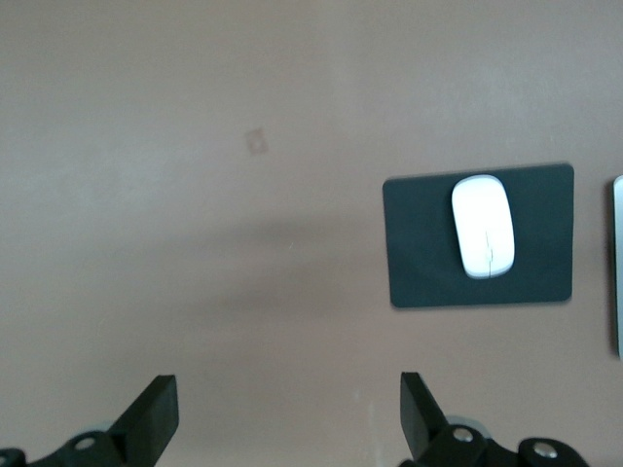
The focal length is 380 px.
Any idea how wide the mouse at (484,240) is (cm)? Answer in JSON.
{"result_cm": 6.0}
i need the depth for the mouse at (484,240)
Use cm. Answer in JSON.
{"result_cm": 42.1}
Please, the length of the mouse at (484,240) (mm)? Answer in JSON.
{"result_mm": 118}
